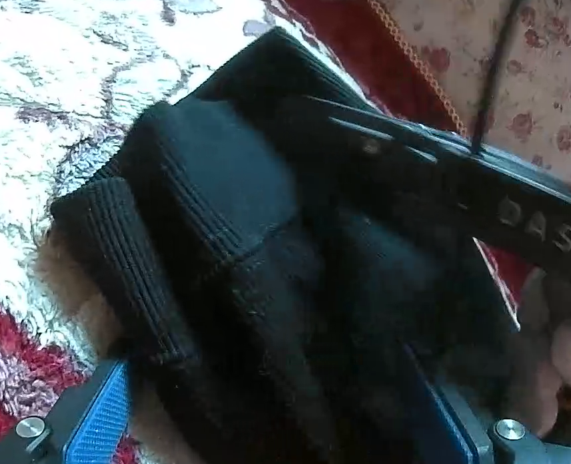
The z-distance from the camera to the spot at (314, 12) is 35 centimeters.
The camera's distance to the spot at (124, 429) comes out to 9 centimeters.
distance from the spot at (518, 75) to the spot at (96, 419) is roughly 46 centimeters
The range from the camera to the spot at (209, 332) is 10 centimeters.
